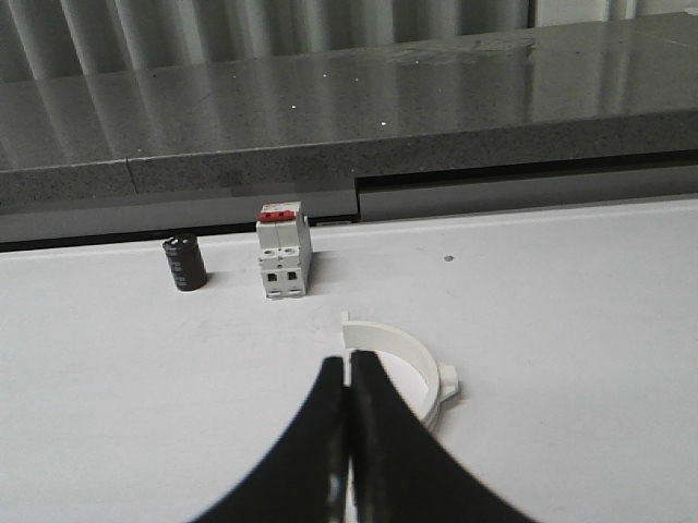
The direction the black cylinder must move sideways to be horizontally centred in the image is right.
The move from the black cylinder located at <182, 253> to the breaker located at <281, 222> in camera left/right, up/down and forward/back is 9 cm to the right, 3 cm up and 3 cm back.
